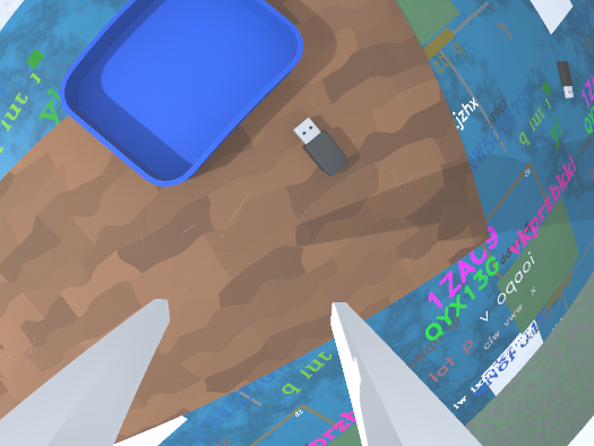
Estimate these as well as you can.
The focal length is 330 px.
Current distance from fingertips to the plug, in millimetres?
107
Sideways, where's the tray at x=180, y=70 compared to the fingertips, in millimetres? Use signs: + is right.
-44
Break down the path from the hand to the spot at x=22, y=172 into its three gripper-frame parts. (Unit: millimetres) Use signs: + is right and down and forward.
[-161, -74, 49]
